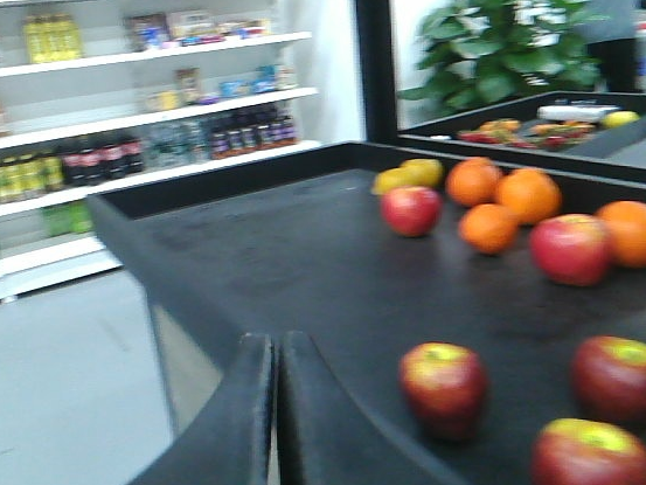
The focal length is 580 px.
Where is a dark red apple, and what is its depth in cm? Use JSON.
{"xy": [569, 244], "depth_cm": 73.7}
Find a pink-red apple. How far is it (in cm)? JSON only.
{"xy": [442, 375], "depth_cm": 48.7}
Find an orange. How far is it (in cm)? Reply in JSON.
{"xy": [626, 217], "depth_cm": 77.7}
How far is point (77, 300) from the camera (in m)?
2.604
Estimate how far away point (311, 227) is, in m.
1.117
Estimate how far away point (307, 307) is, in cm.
79.5
